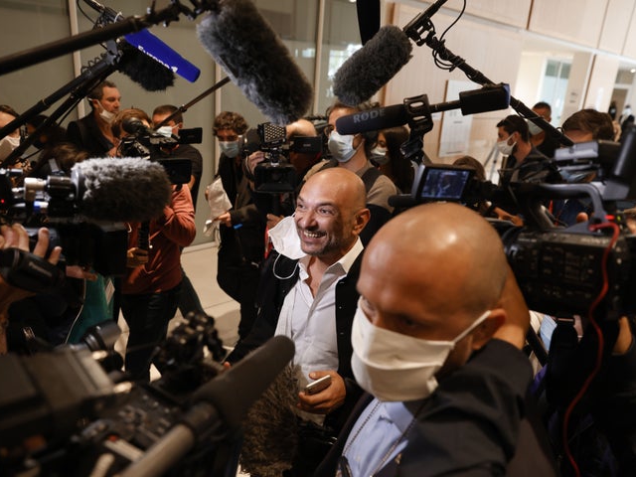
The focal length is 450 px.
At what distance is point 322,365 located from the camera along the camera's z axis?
1.42 meters

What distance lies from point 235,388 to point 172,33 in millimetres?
4368

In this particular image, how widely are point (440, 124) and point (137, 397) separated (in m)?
5.90

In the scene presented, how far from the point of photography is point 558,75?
11.2 m

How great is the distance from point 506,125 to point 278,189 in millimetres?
2477

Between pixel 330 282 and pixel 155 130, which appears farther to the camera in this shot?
pixel 155 130

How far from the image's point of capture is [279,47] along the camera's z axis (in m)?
0.85

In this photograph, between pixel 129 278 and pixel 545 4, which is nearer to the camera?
pixel 129 278

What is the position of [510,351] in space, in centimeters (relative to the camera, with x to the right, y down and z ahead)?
(31, 18, 72)

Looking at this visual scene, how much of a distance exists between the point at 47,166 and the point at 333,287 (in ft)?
5.18

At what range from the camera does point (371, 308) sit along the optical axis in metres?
0.80

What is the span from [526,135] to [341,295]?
2.74 m

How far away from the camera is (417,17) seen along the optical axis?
148cm

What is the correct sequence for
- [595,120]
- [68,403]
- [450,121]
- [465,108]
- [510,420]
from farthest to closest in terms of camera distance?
[450,121] → [595,120] → [465,108] → [510,420] → [68,403]

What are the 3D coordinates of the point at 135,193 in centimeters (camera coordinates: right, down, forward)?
(-38, -9, 94)

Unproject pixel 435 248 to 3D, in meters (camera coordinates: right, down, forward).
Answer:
(0.18, 0.02, 0.69)

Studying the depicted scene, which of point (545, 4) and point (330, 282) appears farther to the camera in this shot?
point (545, 4)

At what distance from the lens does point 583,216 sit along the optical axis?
97 cm

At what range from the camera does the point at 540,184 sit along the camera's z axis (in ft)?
2.71

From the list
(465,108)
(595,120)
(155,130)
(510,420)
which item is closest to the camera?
(510,420)

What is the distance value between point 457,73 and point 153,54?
5634 mm

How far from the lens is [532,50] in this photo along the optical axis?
351 inches

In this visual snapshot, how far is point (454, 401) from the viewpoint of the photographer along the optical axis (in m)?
0.65
